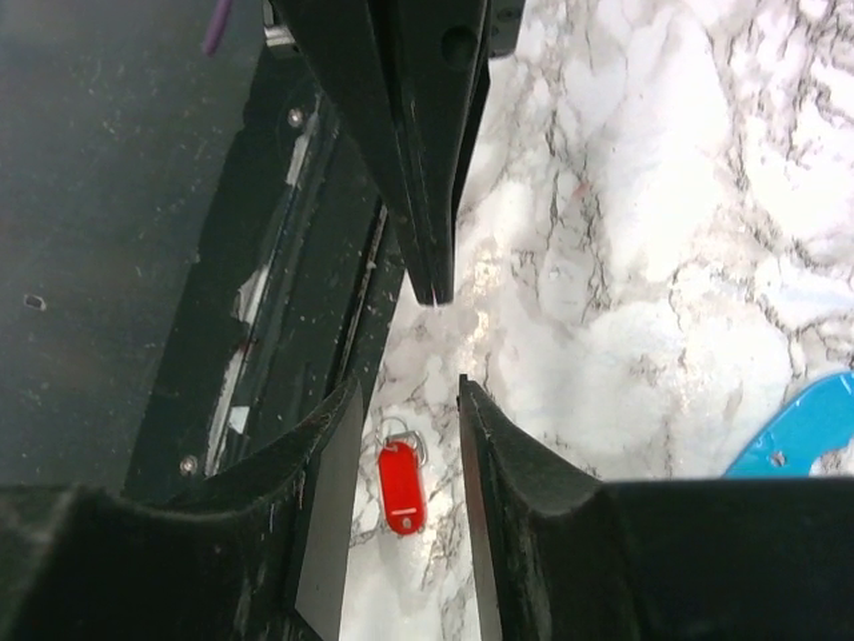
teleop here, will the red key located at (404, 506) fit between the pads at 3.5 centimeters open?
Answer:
yep
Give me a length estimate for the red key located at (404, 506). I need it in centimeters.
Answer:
approx. 4.9 centimeters
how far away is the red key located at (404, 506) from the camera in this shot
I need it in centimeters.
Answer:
approx. 27.9 centimeters
